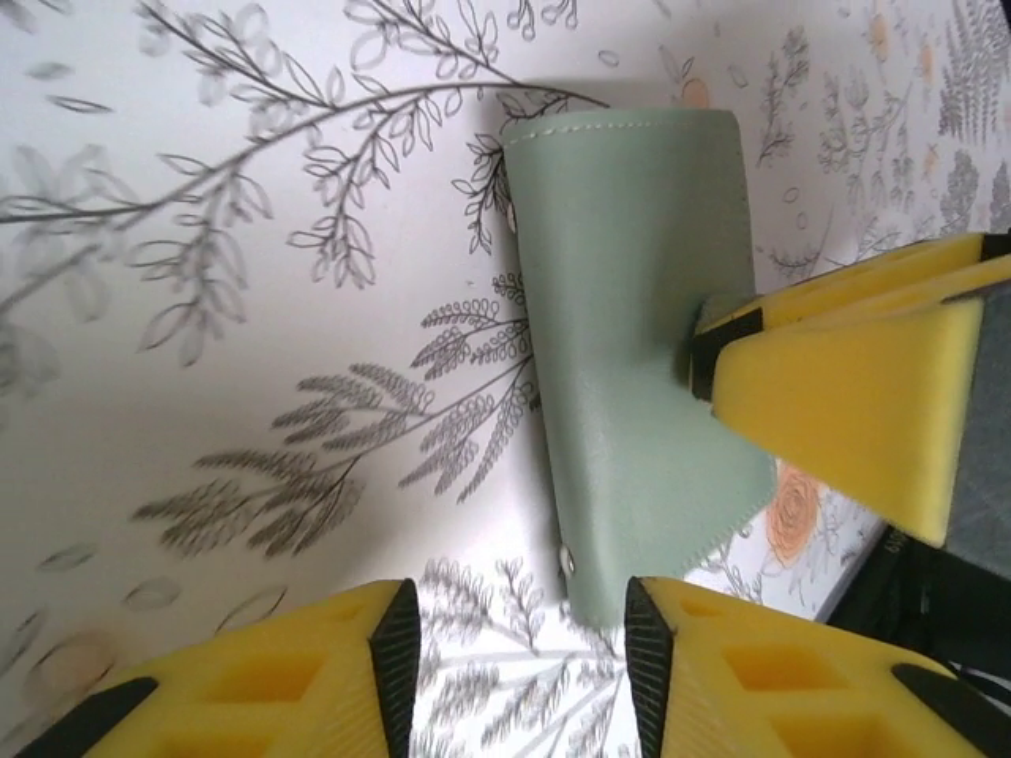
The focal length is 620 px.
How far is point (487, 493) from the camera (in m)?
0.126
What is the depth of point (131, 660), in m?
0.085
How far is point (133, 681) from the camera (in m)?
0.062
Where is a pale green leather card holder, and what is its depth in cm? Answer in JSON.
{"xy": [629, 198], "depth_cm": 12.7}
